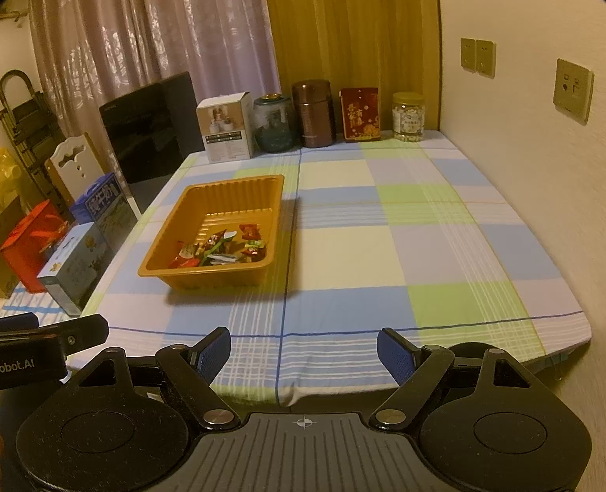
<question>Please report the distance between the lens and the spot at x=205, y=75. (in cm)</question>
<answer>Depth: 147.9 cm.</answer>
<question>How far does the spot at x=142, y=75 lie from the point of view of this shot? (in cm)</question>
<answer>The camera is 139.8 cm from the spot at x=142, y=75.</answer>
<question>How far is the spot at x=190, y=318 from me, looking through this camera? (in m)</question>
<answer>0.401 m, roughly.</answer>
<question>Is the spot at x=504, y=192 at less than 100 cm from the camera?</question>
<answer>yes</answer>
